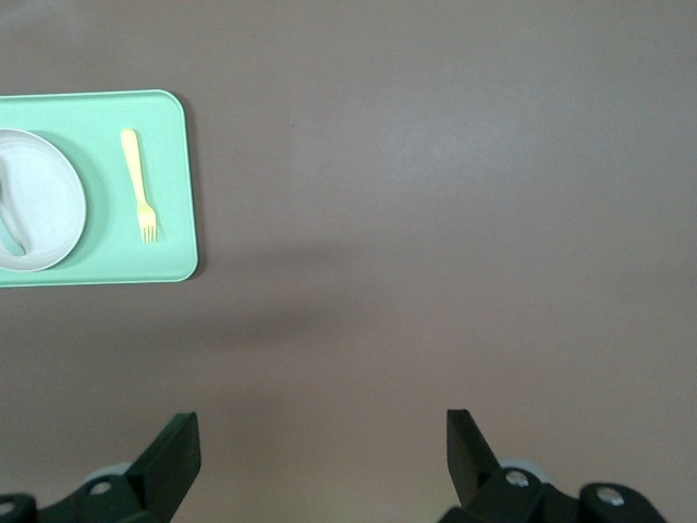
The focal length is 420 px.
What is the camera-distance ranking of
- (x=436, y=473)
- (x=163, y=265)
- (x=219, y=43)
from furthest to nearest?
(x=436, y=473)
(x=163, y=265)
(x=219, y=43)

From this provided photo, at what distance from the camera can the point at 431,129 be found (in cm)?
57.4

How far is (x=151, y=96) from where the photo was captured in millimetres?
573

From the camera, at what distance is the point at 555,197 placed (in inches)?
23.01

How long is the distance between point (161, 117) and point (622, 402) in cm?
79.1

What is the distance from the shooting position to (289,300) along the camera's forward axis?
24.39 inches

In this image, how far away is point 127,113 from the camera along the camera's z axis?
57.8 cm

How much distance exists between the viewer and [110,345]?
2.094 ft

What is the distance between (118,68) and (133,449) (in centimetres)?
57.2

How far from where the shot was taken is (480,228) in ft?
1.951

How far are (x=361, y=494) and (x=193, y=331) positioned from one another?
0.369 m

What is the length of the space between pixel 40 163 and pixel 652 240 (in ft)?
2.857

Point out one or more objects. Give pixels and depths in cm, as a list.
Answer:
- tray [110,267]: 61.4 cm

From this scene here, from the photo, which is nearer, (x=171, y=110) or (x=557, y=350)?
(x=171, y=110)

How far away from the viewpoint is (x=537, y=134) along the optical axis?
0.571 meters

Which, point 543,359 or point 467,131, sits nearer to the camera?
point 467,131

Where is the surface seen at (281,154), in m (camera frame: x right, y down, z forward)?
(-0.097, -0.151, 0.585)

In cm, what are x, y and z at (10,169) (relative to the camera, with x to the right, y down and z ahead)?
(-48.1, -13.2, 58.9)
